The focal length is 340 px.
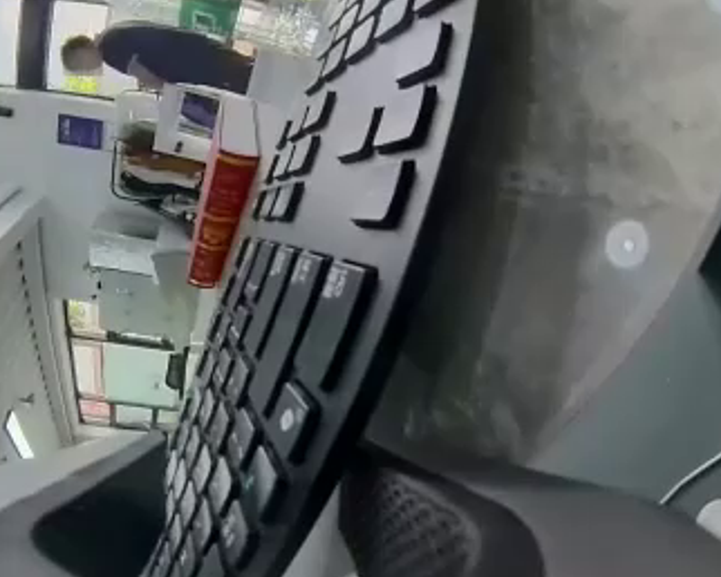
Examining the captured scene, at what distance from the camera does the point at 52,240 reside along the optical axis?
254.2cm

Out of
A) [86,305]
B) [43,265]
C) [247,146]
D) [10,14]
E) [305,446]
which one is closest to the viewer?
[305,446]

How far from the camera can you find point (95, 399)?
3774mm

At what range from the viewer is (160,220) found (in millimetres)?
2873

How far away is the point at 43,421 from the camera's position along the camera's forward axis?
3.209m

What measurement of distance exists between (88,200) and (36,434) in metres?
3.413

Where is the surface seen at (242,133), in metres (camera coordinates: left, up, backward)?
(0.139, 0.199, -0.387)

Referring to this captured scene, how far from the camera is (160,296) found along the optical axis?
119.77 inches

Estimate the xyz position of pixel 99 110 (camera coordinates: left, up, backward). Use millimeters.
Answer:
(2171, 1604, -2148)

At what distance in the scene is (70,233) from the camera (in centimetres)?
259.1

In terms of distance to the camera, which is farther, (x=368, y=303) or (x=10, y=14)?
(x=10, y=14)

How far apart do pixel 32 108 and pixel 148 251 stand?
1791 mm

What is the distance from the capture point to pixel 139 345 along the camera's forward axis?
360.7 centimetres

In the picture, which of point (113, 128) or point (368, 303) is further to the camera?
point (113, 128)

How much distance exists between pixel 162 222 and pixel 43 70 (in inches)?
76.48

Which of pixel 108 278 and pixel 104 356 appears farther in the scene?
pixel 104 356

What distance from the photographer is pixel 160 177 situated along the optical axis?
2344 mm

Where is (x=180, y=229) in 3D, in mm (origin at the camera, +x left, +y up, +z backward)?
(1656, 564, -2835)

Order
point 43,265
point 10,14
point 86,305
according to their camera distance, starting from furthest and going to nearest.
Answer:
point 86,305
point 43,265
point 10,14

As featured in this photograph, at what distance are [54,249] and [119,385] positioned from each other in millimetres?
2213

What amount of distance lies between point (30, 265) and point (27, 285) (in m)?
0.297

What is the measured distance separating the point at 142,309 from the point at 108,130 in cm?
187.2

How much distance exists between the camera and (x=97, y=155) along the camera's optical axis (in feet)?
7.637
